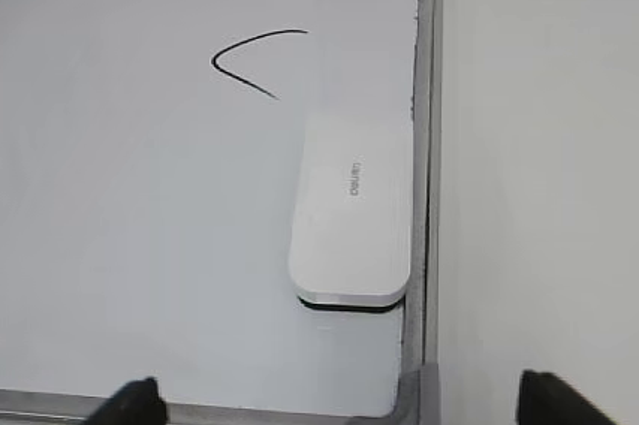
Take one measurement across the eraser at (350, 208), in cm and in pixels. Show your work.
Actual size ≈ 6.1 cm
Endpoints: (295, 207), (410, 210)
Apparent size = sqrt((410 - 295)^2 + (210 - 207)^2) = 115 px
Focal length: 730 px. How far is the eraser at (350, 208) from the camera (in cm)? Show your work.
Distance from the camera = focal length * actual size / apparent size = 730 * 6.1 / 115 = 38.7 cm
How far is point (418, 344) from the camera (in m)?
0.364
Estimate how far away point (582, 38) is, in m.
0.526
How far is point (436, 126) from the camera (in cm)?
47.0
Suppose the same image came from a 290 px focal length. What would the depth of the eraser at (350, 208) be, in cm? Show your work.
Distance from the camera = focal length * actual size / apparent size = 290 * 6.1 / 115 = 15.4 cm
